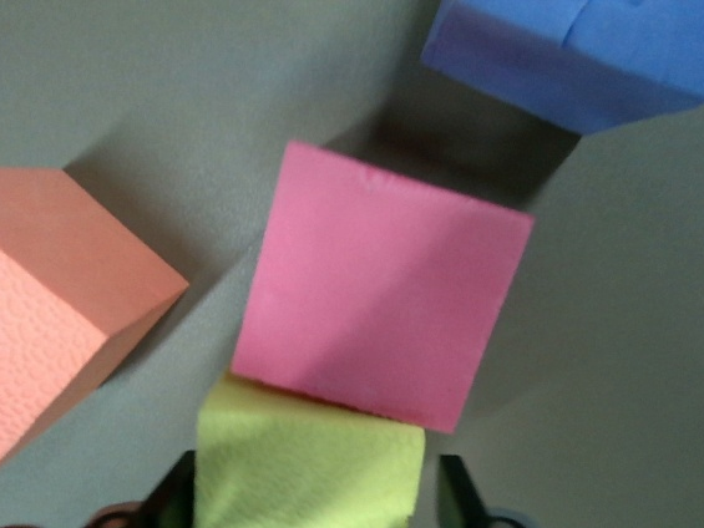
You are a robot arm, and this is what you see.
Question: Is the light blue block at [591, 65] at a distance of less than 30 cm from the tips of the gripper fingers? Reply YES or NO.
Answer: YES

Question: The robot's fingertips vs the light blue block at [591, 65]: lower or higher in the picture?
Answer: lower

